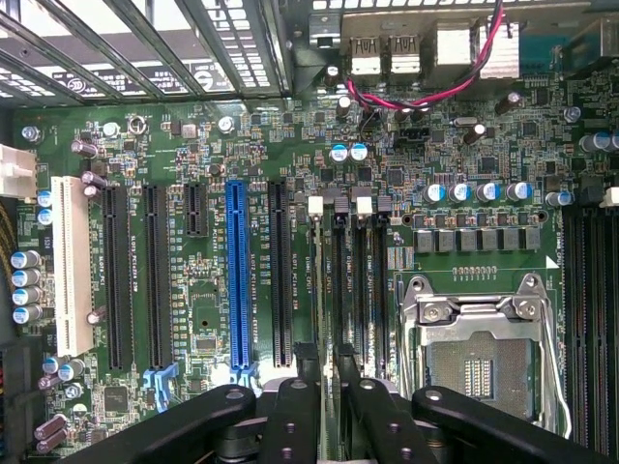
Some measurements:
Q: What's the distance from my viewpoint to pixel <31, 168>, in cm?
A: It's roughly 18.9cm from the lens.
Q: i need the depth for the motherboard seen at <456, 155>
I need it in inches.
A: It's about 7.4in away.
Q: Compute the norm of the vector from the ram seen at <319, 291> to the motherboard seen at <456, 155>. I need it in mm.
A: It's about 96mm.
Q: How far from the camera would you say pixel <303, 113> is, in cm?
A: I'd estimate 19.0cm.
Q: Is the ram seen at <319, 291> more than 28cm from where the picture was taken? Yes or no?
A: no
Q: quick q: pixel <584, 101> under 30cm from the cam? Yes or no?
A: yes
